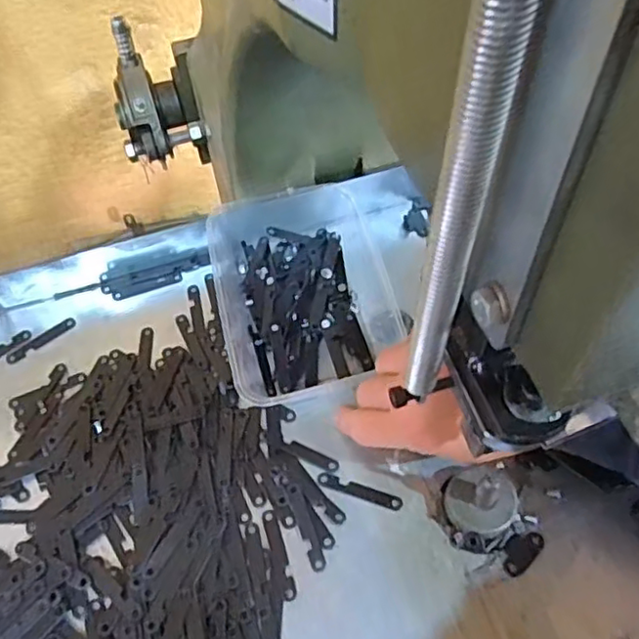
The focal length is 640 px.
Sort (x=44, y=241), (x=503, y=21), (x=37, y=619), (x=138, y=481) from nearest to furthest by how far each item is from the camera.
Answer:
(x=503, y=21) < (x=37, y=619) < (x=138, y=481) < (x=44, y=241)

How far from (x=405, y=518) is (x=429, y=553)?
0.076ft

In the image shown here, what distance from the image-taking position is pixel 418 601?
0.347 metres

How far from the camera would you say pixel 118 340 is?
45.1 centimetres

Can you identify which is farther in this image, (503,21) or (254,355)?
(254,355)

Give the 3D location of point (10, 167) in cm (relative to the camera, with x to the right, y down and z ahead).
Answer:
(-63.3, -31.1, 130.6)

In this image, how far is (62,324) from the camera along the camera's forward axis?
45.9 centimetres

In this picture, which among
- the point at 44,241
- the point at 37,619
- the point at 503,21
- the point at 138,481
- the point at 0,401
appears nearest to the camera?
the point at 503,21

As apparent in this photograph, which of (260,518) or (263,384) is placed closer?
(260,518)

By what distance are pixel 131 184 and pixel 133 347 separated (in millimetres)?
1056

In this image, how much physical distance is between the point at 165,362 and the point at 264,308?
0.077 m

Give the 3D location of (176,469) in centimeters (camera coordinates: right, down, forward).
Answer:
(-8.7, 9.2, 39.0)

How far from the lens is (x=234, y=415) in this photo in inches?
16.17

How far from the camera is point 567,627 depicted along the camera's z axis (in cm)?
33.8

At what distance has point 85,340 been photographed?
1.480 feet

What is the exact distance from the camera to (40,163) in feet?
4.350

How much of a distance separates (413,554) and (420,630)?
0.039m

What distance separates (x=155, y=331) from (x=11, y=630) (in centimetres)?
20.0

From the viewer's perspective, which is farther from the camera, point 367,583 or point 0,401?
point 0,401

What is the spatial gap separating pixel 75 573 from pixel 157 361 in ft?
0.461

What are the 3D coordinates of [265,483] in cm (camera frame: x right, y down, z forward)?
(-3.3, 9.9, 38.7)

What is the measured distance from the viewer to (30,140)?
1274 millimetres

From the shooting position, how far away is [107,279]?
1.573ft
